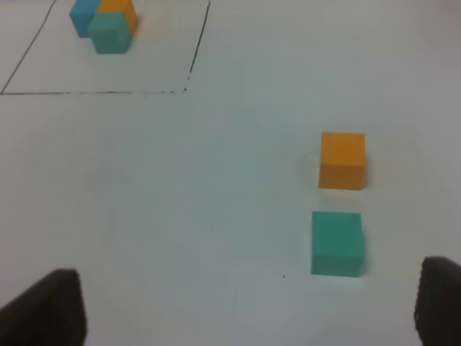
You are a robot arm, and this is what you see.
how much further forward from the jaw tips to the teal-green cube @ (338, 243)
Answer:
20.6 cm
Lateral shift needed to align the end effector with the teal-green cube @ (338, 243)?
Answer:
right: 9.1 cm
The gripper tips — how far from the orange block @ (343, 161)?
Answer:
30.7 cm
